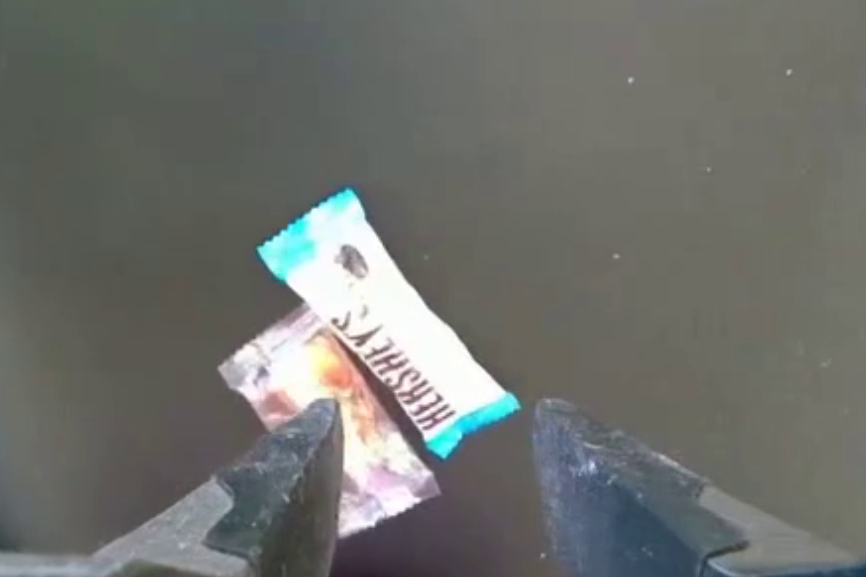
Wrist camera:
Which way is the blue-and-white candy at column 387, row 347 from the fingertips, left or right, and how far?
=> Seen from the wrist camera, the blue-and-white candy at column 387, row 347 is offset from the fingertips by 0.010 meters to the left.
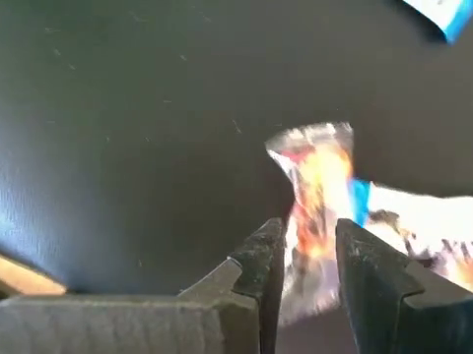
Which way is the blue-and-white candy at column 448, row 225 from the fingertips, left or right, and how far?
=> Seen from the wrist camera, the blue-and-white candy at column 448, row 225 is offset from the fingertips by 0.063 meters to the right.
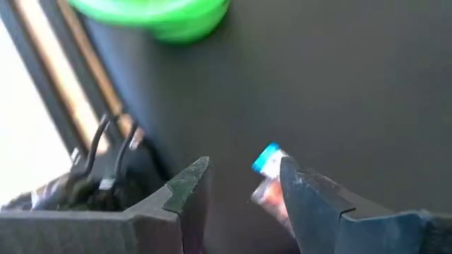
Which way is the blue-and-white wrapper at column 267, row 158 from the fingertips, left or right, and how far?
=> Seen from the wrist camera, the blue-and-white wrapper at column 267, row 158 is offset from the fingertips by 0.040 meters to the right.
